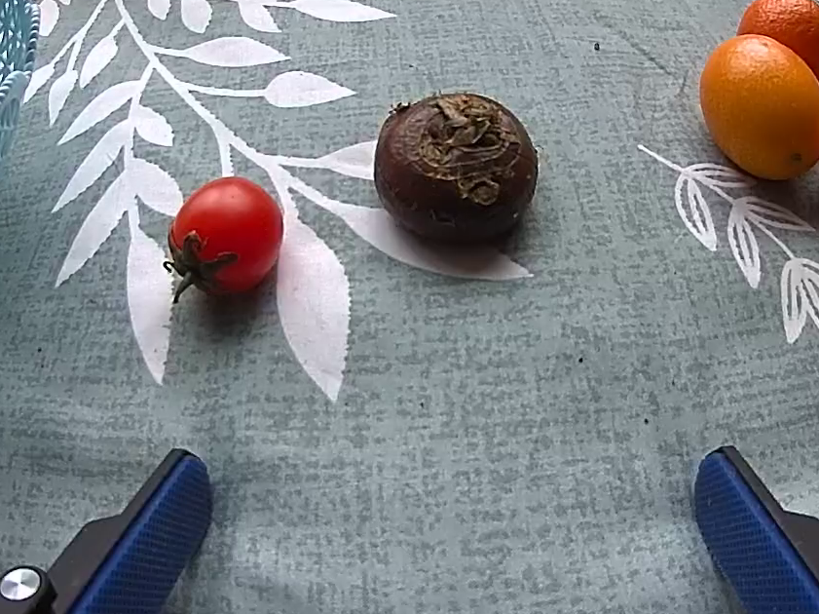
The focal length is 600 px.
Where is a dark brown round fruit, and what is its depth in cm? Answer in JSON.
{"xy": [453, 158], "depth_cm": 13.3}
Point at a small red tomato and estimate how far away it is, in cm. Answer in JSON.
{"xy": [225, 233], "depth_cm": 12.1}
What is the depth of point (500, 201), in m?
0.133
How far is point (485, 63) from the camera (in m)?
0.184
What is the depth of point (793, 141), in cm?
13.8
